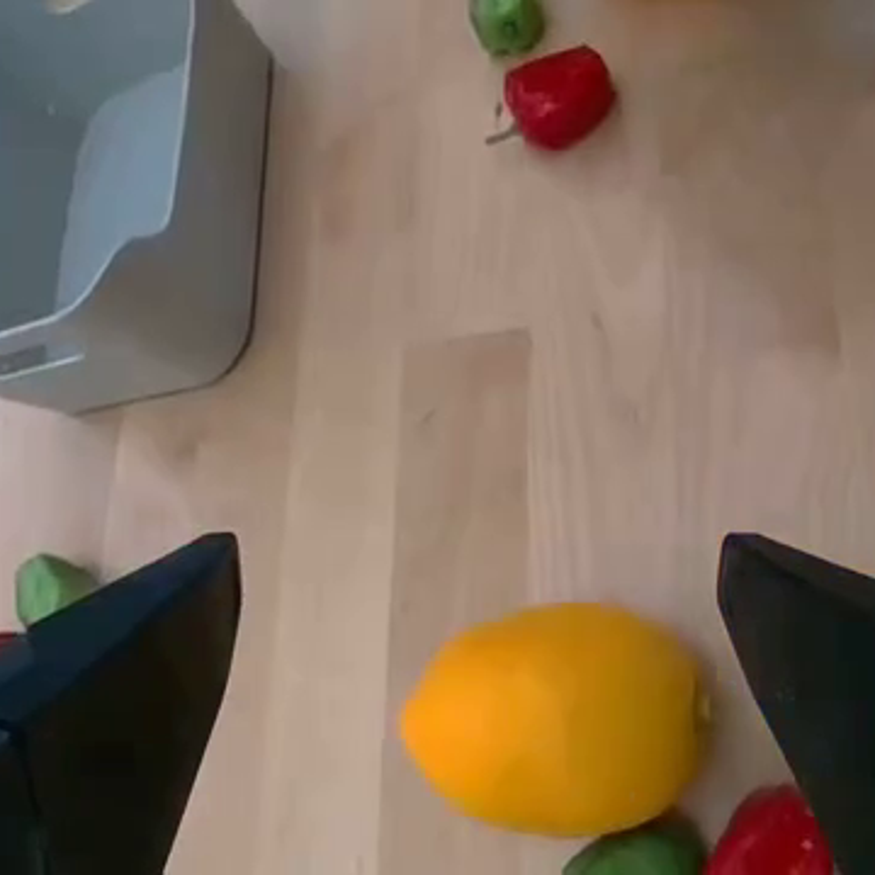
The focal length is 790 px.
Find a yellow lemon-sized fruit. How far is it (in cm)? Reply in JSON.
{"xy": [548, 715], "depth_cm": 17.8}
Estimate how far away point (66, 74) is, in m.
0.401
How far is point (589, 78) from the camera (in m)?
0.266
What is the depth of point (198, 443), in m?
0.325
